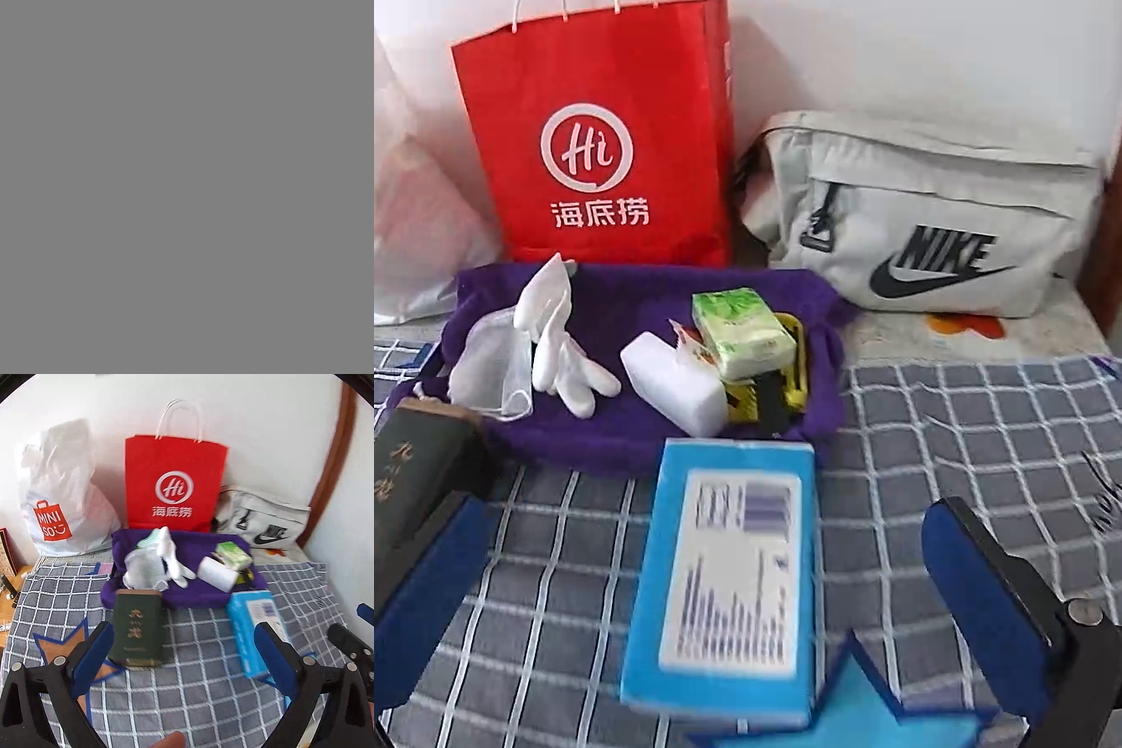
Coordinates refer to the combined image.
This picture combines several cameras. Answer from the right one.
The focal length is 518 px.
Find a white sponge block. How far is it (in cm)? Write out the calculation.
Pixel: (676, 380)
Edge pixels: (627, 345), (725, 422)
Apparent size = sqrt((725 - 627)^2 + (422 - 345)^2) = 125 px
Actual size ≈ 9.1 cm
Depth = focal length * actual size / apparent size = 518 * 9.1 / 125 = 37.7 cm
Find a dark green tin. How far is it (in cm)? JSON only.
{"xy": [403, 485], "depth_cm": 28.1}
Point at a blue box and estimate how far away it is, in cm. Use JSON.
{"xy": [730, 577], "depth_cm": 24.1}
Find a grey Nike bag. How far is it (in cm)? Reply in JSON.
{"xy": [923, 216], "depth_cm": 40.9}
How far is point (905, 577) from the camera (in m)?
0.282
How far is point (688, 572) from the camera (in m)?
0.244
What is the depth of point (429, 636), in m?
0.076
